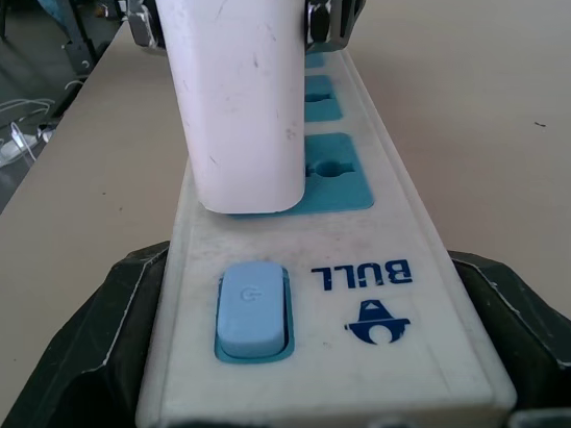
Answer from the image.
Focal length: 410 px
how far away is the long white plastic power strip located at (357, 323) from the camera in this shot
Use inches. Number only. 2.7
What's the camera's distance to the surface at (216, 8), in inches? Number only. 2.5
How far does the small white cube-shaped plastic charger located at (239, 87) lie from the point of view of this shot, in inches? Number only. 2.8
What is the direct line distance between the satin pale-blue plastic switch located at (249, 309) and the long white plastic power strip located at (357, 323), in inches? Number only. 0.7
Camera distance of the satin pale-blue plastic switch located at (249, 309), in inches? Number only. 2.6
Please report the distance between the lens and the surface at (179, 21). Use inches. Number only. 2.5
